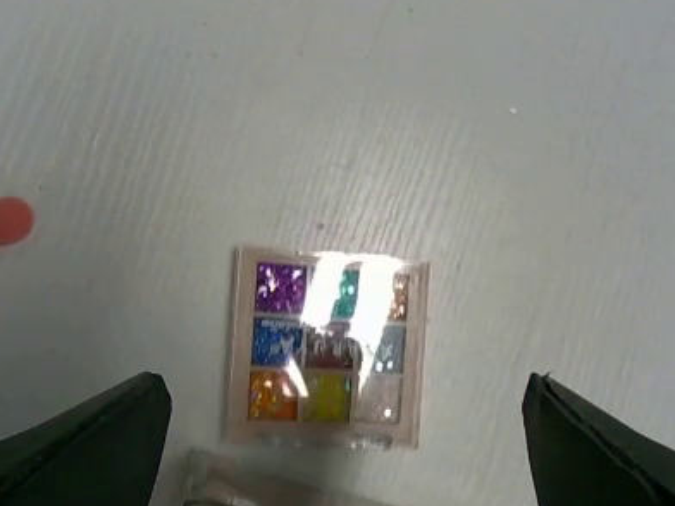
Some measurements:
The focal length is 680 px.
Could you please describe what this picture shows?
A small multicoloured glitter palette lies on a pale, grained surface below two black gripper fingers, with a rounded coral-red object at the left edge and part of a clear, pinkish object at the bottom.
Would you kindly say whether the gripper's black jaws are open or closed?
The gripper's jaws are open, with a wide gap between them.
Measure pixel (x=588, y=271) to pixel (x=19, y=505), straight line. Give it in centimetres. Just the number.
23.3
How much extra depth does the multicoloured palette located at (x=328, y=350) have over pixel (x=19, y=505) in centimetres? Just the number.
15.8
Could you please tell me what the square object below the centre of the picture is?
It is a small palette with nine glittery squares in different colours.
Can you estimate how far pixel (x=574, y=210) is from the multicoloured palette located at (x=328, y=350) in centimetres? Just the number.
11.5
